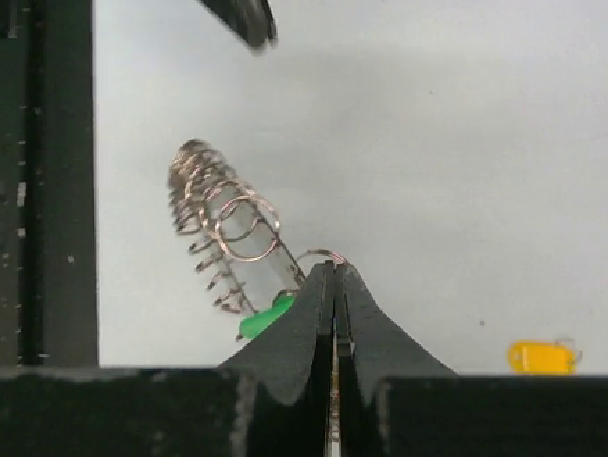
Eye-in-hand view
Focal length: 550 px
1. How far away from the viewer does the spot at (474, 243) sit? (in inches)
About 15.1 in.
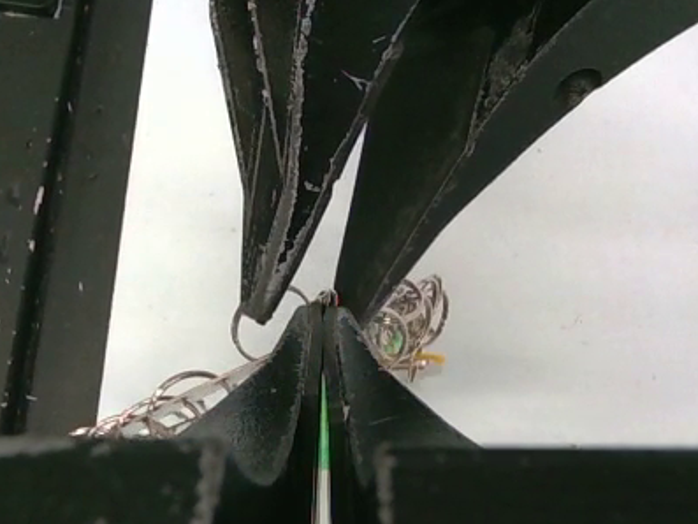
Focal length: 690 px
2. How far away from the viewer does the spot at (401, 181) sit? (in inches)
About 5.9 in.
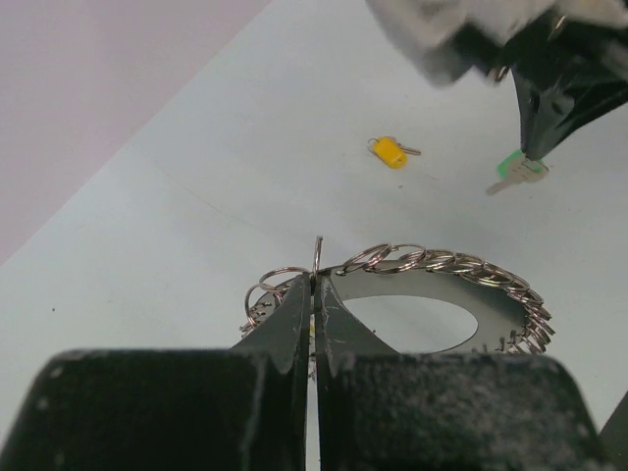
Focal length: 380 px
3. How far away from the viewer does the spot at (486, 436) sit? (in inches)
About 1.2 in.
